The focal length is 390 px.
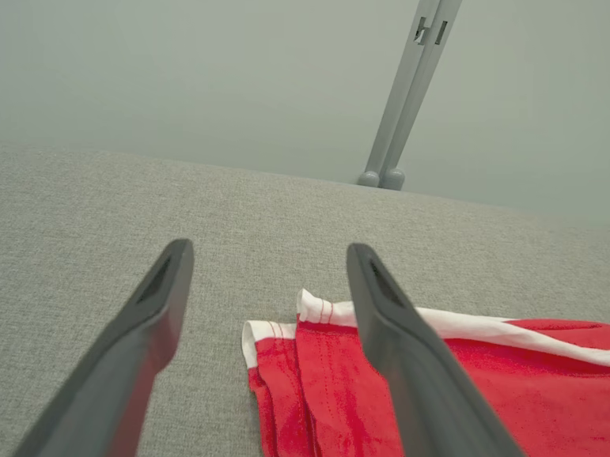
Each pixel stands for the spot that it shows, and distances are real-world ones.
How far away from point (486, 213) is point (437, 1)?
1.167ft

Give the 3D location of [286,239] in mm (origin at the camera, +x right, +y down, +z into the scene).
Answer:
(-14, 8, 286)

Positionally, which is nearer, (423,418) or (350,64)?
(423,418)

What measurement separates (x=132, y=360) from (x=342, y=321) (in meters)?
0.152

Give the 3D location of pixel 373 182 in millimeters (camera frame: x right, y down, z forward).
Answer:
(123, -85, 730)

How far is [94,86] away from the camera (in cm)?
57.4

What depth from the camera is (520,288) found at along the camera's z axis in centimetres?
29.8

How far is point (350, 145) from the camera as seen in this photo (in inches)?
27.29

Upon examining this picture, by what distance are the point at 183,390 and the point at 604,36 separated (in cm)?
80.1

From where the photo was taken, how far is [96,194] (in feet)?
0.939

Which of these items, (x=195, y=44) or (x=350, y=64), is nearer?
(x=195, y=44)

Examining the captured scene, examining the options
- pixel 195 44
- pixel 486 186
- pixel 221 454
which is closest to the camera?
pixel 221 454

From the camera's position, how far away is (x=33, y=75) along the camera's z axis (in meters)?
0.550

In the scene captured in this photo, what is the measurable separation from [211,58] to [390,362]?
1.950 ft

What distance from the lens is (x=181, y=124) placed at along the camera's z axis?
628 millimetres

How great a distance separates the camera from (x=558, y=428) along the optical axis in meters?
0.182

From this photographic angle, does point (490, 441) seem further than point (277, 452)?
No

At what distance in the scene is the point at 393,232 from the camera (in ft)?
1.074

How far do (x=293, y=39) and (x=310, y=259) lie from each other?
43.1cm

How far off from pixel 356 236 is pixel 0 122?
2.083 ft

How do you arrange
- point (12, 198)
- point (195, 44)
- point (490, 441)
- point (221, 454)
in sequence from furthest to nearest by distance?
point (195, 44) > point (12, 198) > point (221, 454) > point (490, 441)

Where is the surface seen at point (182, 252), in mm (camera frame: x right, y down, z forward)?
(-30, 6, 92)

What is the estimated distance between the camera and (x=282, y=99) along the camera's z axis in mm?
628
